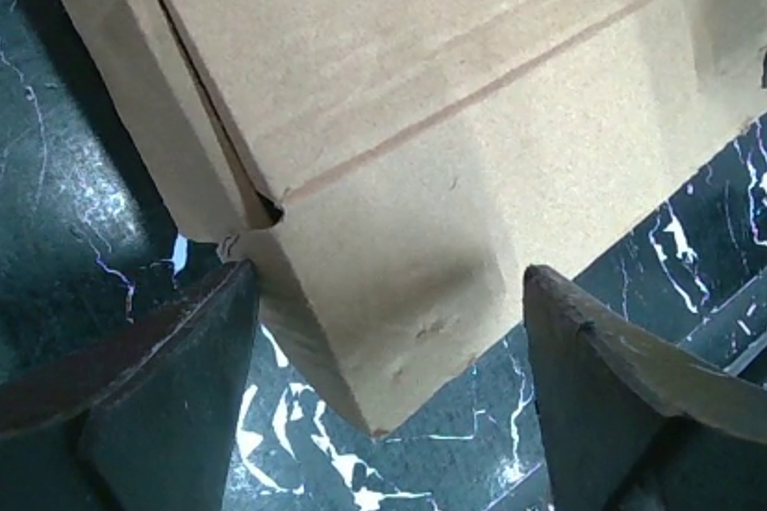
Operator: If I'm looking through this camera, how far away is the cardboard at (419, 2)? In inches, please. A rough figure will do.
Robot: 6
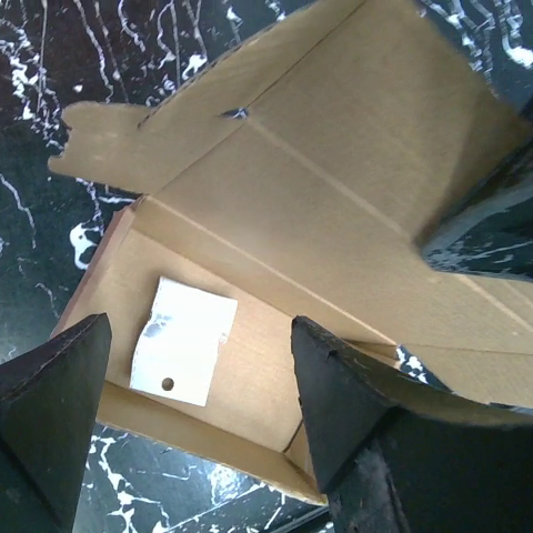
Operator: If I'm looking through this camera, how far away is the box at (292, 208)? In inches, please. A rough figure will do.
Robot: 6
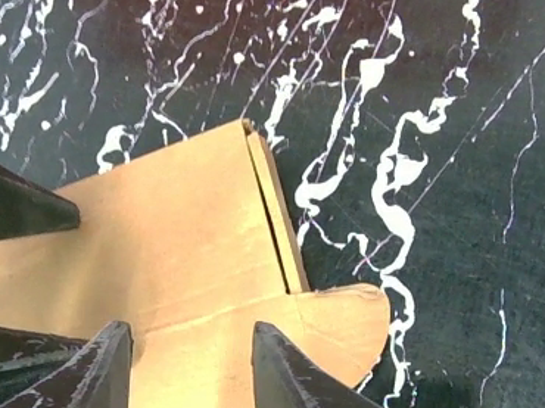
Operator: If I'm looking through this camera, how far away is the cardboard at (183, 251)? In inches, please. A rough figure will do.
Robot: 10
